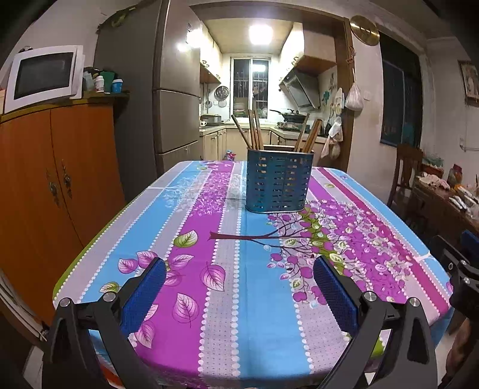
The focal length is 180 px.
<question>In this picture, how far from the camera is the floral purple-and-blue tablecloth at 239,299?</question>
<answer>Roughly 21.7cm.</answer>
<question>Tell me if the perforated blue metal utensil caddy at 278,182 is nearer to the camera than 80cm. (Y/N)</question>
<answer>Y</answer>
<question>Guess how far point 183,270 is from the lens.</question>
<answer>Point 183,270 sits about 25.8cm away.</answer>
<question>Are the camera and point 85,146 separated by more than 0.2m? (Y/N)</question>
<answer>Y</answer>
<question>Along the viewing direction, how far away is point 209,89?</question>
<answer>Roughly 306.6cm.</answer>
